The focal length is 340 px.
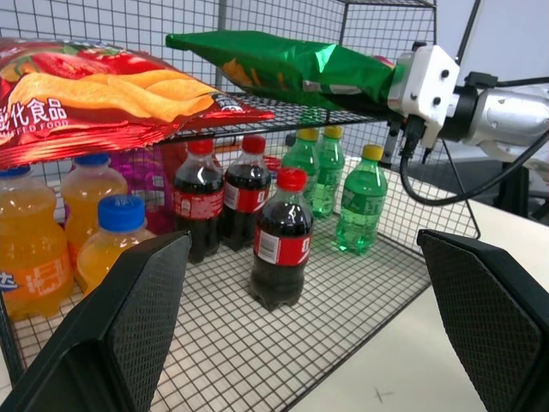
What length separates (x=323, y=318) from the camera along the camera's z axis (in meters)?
0.368

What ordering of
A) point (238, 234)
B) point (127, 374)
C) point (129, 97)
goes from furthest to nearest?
1. point (238, 234)
2. point (129, 97)
3. point (127, 374)

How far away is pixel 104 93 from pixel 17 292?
0.732 ft

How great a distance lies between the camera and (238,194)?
411 millimetres

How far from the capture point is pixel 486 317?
71 millimetres

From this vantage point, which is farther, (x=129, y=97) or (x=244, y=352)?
(x=244, y=352)

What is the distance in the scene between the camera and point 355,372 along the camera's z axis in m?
0.309

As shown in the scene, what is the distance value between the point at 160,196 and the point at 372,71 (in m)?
0.298

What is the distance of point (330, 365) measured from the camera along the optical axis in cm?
31.4

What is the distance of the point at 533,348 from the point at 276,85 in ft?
0.973

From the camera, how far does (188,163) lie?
1.224 ft

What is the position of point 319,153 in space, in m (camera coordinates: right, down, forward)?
(0.068, -0.083, 0.511)

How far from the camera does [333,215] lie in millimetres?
579

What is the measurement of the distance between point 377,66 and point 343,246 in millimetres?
272

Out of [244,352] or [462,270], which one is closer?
[462,270]

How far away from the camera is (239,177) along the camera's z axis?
40.7 cm

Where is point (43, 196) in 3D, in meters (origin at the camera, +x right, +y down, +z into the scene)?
(-0.197, -0.010, 0.283)

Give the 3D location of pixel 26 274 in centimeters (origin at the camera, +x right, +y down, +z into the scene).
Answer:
(-21.1, 5.6, 28.3)

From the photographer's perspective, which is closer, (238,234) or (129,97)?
(129,97)

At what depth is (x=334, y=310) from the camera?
0.380 metres

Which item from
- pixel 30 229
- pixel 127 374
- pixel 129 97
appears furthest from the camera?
pixel 30 229

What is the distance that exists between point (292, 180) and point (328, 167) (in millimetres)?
214

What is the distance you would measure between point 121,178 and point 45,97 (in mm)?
189
